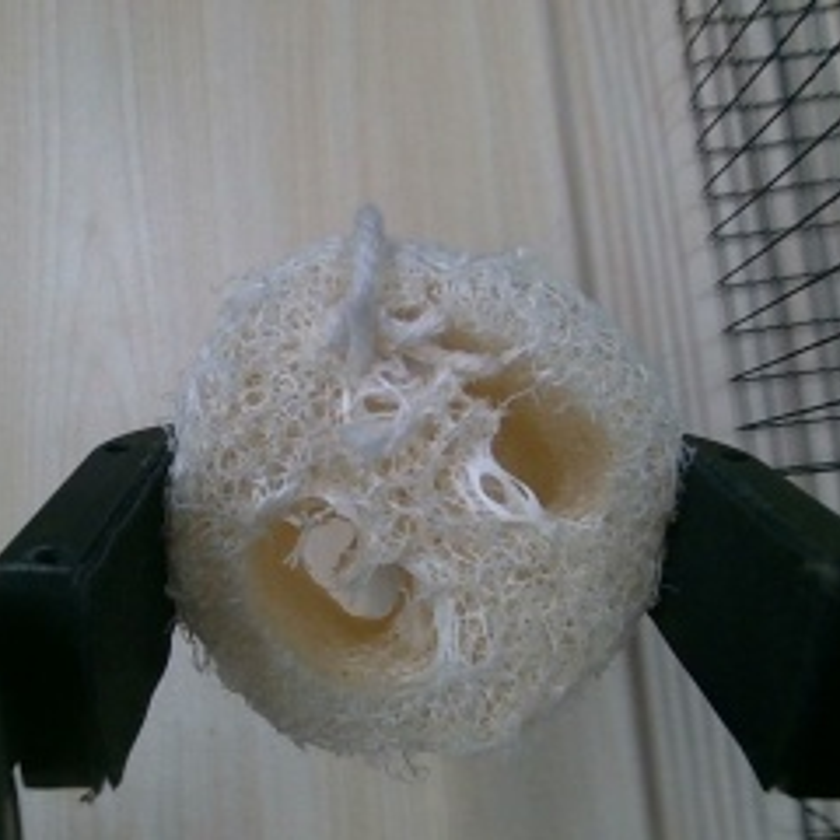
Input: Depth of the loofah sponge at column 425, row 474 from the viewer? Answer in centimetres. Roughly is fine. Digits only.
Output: 8
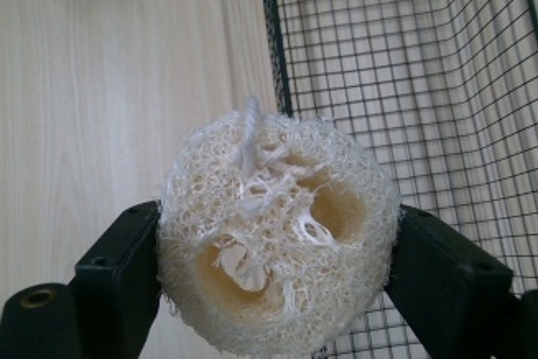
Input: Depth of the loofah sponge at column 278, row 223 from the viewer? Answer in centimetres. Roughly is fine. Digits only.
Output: 8
